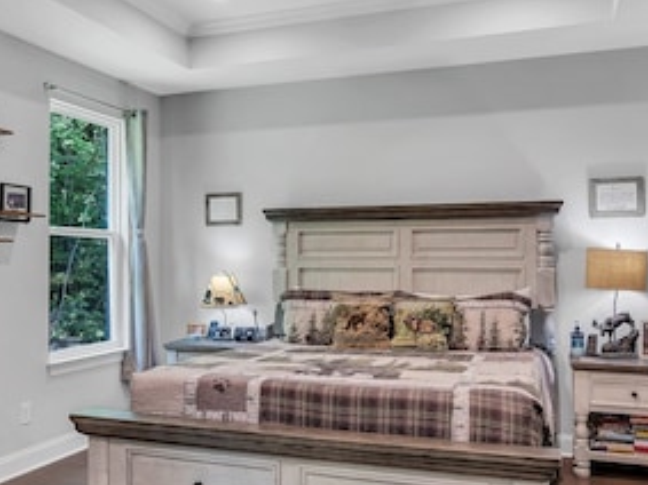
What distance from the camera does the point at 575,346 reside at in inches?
175

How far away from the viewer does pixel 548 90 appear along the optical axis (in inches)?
187

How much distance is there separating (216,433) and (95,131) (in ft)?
9.61

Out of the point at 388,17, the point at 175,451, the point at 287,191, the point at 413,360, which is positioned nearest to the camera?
the point at 175,451

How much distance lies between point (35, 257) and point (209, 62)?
173 cm

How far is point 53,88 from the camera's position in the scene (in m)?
4.36

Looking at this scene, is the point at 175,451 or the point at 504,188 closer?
the point at 175,451

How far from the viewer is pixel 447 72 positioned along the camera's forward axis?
494 cm

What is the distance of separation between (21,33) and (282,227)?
213 cm

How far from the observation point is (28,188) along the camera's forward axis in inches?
163

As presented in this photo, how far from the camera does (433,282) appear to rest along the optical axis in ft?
15.8

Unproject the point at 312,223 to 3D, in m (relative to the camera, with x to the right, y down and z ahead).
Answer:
(-0.09, -0.13, 5.11)

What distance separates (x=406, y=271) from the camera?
4853 millimetres

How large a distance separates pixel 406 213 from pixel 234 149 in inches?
58.0

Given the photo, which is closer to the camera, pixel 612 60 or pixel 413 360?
pixel 413 360

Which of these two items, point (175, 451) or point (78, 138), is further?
point (78, 138)

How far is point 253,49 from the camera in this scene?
4.73 m

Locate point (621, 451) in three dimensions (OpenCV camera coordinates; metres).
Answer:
(1.70, 1.21, 4.11)

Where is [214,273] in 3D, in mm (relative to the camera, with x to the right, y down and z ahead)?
(-862, 245, 5450)

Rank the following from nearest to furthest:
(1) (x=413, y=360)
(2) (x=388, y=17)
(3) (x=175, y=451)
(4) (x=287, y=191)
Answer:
(3) (x=175, y=451) < (1) (x=413, y=360) < (2) (x=388, y=17) < (4) (x=287, y=191)

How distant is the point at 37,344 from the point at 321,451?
231 cm

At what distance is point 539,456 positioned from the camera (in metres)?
2.52

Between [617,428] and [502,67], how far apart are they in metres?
2.40
